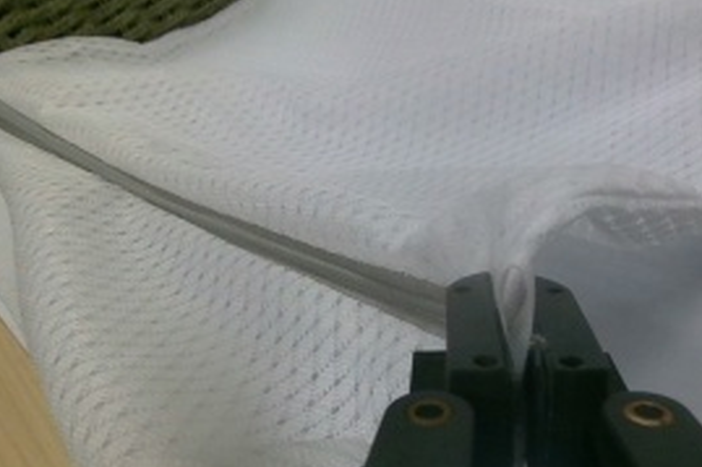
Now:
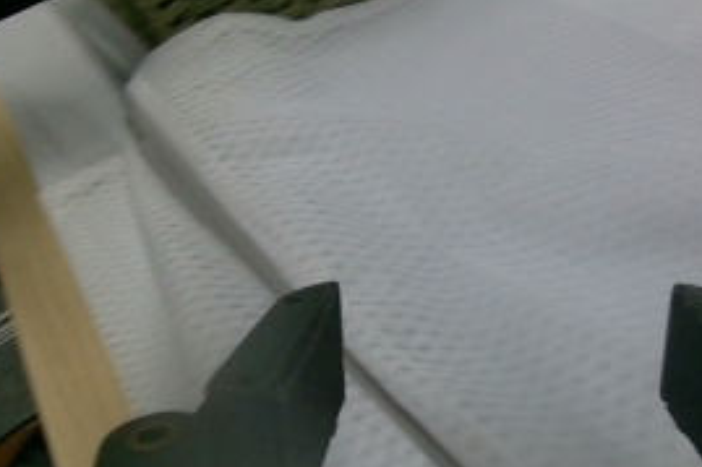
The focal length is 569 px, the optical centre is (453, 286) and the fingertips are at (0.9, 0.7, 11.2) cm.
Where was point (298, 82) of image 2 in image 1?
[138, 68]
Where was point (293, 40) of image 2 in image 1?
[140, 54]
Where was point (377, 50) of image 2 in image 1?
[217, 52]
